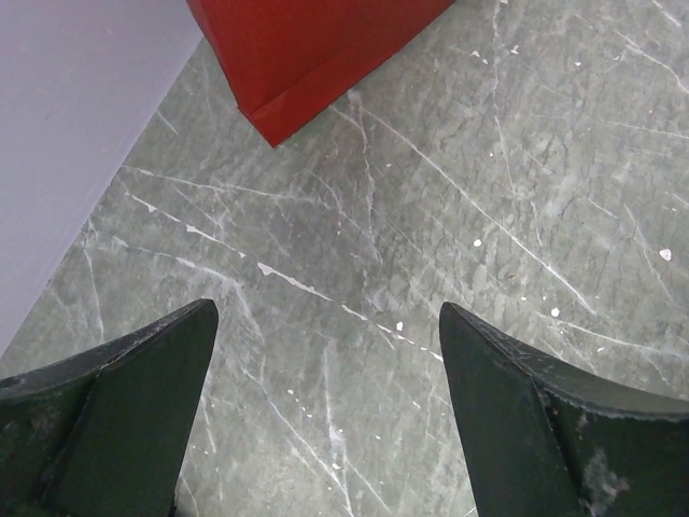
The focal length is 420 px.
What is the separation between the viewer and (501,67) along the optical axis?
0.463 m

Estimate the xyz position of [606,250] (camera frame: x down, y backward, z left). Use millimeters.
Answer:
(-10, -381, -240)

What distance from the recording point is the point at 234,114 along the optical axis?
55.1cm

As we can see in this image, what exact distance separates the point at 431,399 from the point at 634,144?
311 millimetres

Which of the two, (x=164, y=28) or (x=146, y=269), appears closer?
(x=146, y=269)

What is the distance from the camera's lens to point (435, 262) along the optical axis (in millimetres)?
422

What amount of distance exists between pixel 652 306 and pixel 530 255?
0.351ft

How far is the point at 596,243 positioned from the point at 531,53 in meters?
0.226

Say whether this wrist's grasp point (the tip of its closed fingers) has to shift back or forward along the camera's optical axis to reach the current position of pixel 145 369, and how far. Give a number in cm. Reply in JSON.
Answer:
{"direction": "back", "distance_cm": 5.1}

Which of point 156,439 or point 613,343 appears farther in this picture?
point 613,343

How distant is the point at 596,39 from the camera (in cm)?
44.1

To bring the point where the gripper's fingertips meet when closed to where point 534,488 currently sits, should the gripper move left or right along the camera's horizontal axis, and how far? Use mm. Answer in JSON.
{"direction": "right", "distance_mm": 35}

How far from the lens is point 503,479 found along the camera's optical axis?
0.301 feet

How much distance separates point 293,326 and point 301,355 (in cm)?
3.2

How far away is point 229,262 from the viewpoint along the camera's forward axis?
0.489 m

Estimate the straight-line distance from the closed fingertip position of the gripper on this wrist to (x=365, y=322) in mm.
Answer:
280

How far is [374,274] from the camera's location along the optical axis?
436mm

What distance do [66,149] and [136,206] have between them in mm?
104

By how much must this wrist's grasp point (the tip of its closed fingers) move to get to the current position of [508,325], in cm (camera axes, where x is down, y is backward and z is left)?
(4.1, -23.8, -15.1)

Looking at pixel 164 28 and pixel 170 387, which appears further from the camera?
pixel 164 28

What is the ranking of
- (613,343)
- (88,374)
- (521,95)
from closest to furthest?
1. (88,374)
2. (613,343)
3. (521,95)

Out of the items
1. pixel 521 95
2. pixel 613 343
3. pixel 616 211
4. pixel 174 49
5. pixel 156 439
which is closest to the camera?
pixel 156 439

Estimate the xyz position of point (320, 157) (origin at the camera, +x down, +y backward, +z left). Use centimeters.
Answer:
(-12.1, -49.5, 2.7)

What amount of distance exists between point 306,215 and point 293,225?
0.060ft

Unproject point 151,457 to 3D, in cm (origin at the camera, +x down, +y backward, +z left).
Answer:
(4.7, -10.1, 4.7)

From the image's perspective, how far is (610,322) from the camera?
36.4 cm

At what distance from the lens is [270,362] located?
1.447 ft
